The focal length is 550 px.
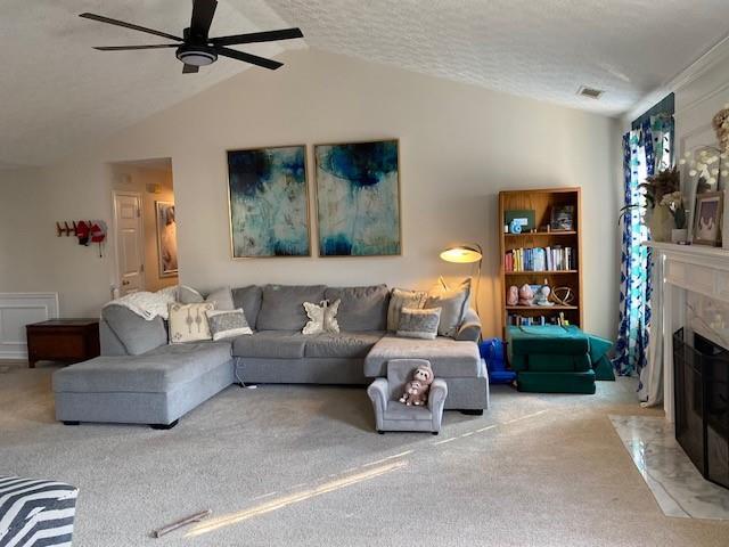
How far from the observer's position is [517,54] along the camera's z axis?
13.5 feet

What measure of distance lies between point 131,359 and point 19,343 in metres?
3.26

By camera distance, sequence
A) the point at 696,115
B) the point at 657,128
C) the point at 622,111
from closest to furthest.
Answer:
the point at 696,115
the point at 657,128
the point at 622,111

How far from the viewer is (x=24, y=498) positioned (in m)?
2.14

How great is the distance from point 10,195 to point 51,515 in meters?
5.84

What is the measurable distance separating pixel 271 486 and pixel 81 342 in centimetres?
393

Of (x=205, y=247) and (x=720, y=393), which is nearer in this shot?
(x=720, y=393)

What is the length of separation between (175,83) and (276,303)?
2515 mm

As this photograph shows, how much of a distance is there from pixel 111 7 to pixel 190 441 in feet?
10.6

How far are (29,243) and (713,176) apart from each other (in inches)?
278

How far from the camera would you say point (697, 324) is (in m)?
3.48

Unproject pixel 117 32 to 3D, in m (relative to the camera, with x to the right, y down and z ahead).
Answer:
(-1.96, -1.92, 4.36)

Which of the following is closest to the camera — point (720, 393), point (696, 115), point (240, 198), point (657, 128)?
point (720, 393)

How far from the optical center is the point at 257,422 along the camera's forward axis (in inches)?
167

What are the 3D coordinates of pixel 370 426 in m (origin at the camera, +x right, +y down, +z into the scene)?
(0.05, 1.13, 4.04)

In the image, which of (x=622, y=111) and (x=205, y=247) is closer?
(x=622, y=111)

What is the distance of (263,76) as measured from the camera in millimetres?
5977

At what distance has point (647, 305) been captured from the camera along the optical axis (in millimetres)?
4676

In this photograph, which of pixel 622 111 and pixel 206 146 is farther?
pixel 206 146

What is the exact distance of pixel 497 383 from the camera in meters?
5.04

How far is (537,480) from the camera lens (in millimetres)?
3119

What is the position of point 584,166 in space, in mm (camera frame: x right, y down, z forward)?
(2183, -1055, 5426)

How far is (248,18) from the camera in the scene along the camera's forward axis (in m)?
4.90
